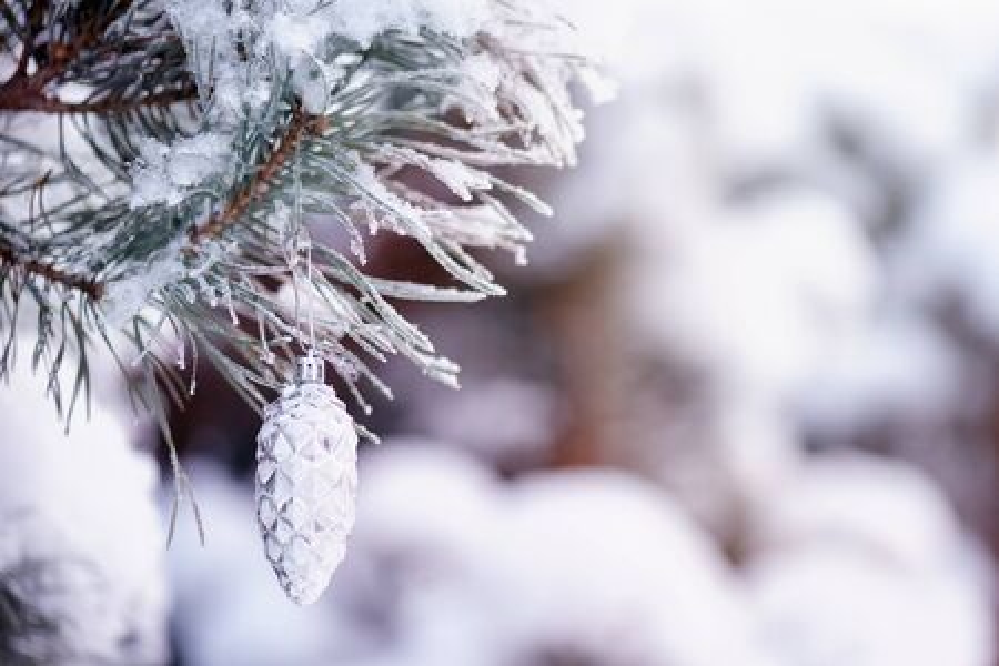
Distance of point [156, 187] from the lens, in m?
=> Roughly 0.767 metres.
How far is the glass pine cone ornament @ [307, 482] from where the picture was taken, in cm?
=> Its depth is about 74.6 centimetres.
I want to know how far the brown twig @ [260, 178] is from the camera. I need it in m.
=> Somewhere near 0.769 metres.
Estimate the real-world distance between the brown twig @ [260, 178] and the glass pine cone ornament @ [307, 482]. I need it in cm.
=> Straight line: 10.7 centimetres.
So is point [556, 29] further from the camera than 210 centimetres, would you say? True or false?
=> false
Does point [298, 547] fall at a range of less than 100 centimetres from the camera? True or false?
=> true
